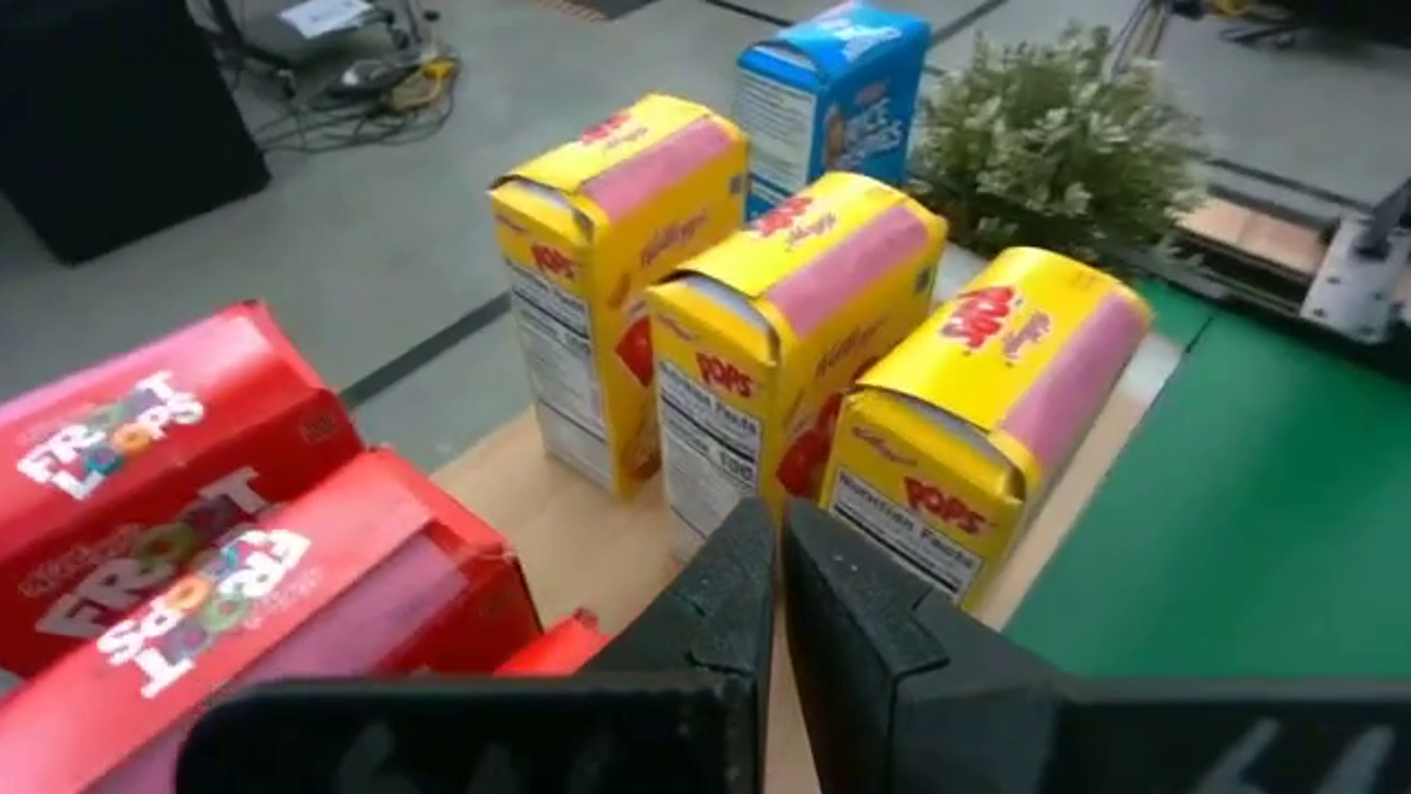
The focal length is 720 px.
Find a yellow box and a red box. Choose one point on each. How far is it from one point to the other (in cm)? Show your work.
Yellow box: pixel (796, 301), depth ≈ 15.8 cm
Red box: pixel (364, 585), depth ≈ 11.2 cm
Gap across the image ≈ 9.0 cm
Depth gap = 15.8 − 11.2 = 4.6 cm
Distance = √(gap across the image² + depth gap²) = √(9.0² + 4.6²) = 10.1 cm
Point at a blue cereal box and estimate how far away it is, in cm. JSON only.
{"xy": [830, 78], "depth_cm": 24.6}
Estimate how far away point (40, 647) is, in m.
0.133
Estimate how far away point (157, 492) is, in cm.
13.3
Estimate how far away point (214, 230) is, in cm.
206.7
